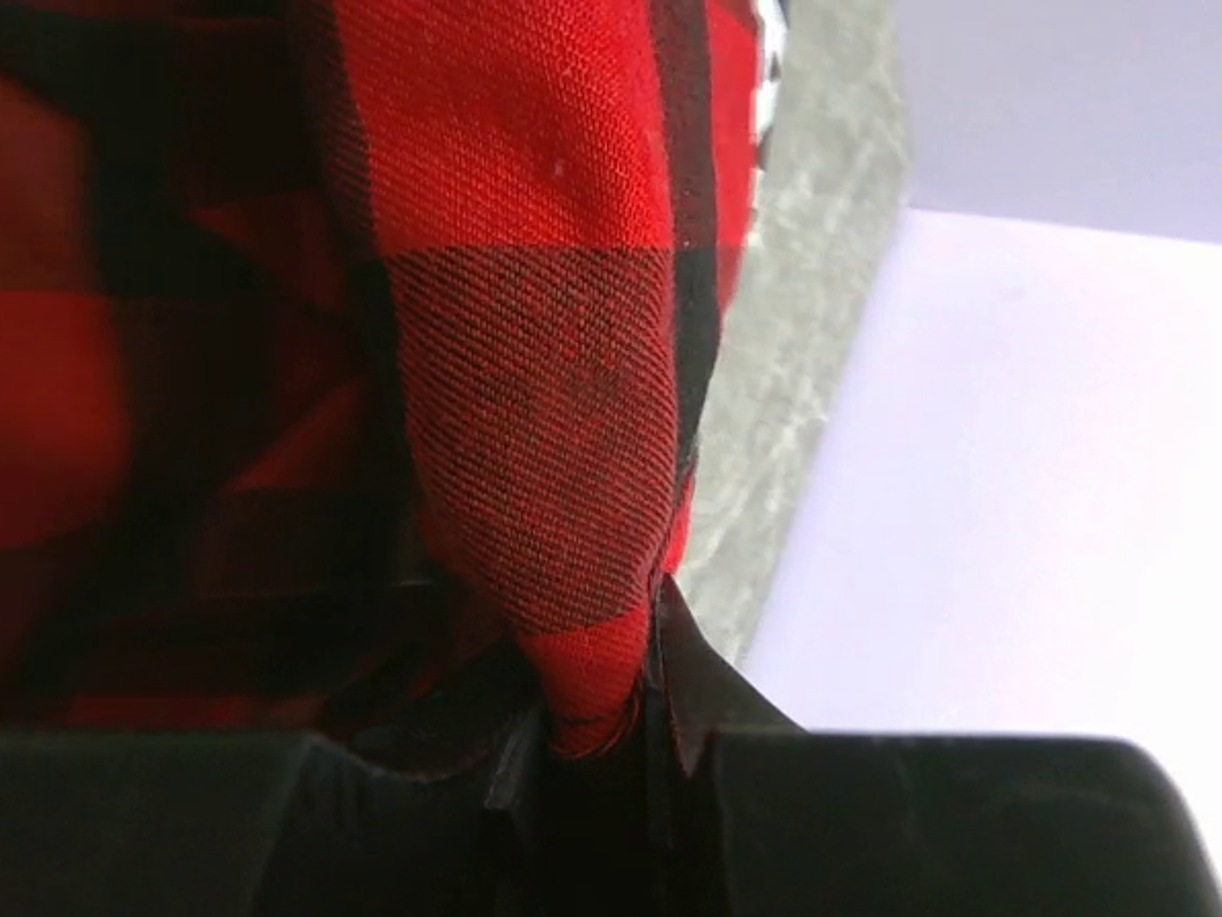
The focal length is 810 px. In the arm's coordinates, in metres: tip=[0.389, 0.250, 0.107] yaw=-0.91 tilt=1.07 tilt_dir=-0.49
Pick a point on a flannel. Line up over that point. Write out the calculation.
Flannel: pixel (204, 204)
Spot straight below the gripper: (348, 490)
Error right in the image ≈ -0.016 m
Error up in the image ≈ 0.064 m
Image right, in the arm's axes = (cos(yaw), sin(yaw)) = (cos(-0.91), sin(-0.91)) = (0.614, -0.790)
Image up, in the arm's axes = (-sin(yaw), cos(yaw)) = (0.790, 0.614)
Move = error right * image right + error up * image up = -0.016 * (0.614, -0.790) + 0.064 * (0.790, 0.614) = (0.041, 0.052) m
New position = tip + move = (0.389, 0.250) + (0.041, 0.052) = (0.430, 0.302) m
Distance to move = sqrt(0.041^2 + 0.052^2) = 0.066 m
Lined up before moving (within 0.02 m)? 0.066 >= 0.02, so no
